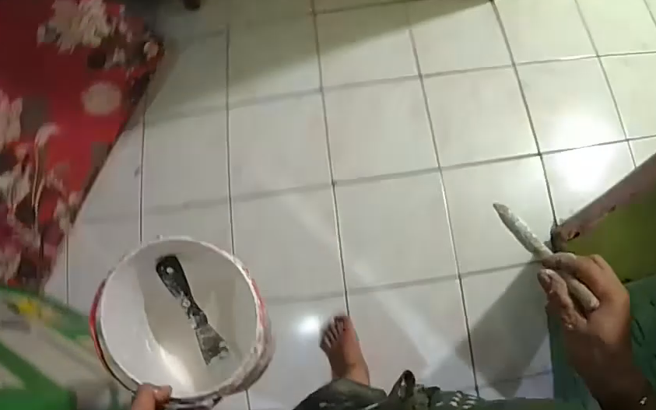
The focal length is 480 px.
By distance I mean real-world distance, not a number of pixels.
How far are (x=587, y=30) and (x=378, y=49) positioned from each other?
2.234 ft

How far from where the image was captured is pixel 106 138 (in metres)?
1.332

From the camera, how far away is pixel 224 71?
141.8 cm

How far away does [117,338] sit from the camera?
0.493m

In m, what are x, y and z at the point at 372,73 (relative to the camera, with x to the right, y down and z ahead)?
(0.129, -0.382, 1.353)

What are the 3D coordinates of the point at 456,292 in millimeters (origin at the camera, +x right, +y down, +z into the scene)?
(323, 224, 1172)

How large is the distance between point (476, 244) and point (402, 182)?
25.8 cm

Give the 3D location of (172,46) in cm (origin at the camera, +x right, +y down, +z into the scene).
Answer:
(-52.1, -51.4, 146.4)

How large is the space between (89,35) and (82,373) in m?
0.924

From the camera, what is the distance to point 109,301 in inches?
18.86

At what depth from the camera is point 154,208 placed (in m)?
1.353

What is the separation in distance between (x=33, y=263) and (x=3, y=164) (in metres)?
0.302

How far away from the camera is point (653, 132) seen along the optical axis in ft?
3.841

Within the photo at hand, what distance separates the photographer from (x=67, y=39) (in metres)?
1.130

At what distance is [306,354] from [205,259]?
1.967 ft

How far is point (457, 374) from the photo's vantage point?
3.643 ft

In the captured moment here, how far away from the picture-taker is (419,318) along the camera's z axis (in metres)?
1.154
